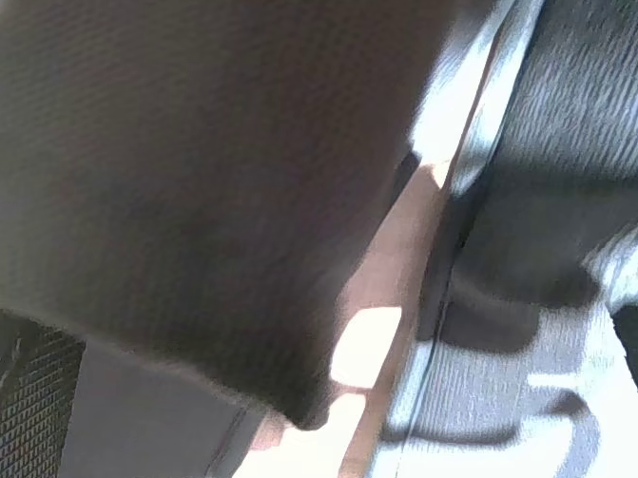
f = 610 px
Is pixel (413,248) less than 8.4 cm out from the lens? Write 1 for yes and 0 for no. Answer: 0
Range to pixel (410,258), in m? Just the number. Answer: 0.130
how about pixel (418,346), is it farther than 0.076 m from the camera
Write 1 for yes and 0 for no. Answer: 1
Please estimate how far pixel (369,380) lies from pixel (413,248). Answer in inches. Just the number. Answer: 1.5
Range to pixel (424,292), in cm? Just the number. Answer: 13.3
